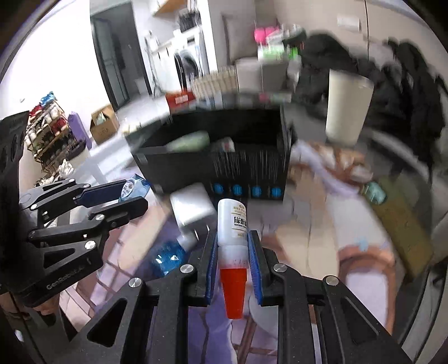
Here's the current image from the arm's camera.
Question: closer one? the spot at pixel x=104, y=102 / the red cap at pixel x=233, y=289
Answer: the red cap at pixel x=233, y=289

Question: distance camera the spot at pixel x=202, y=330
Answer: 0.114 meters

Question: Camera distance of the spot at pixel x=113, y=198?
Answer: 0.143 meters

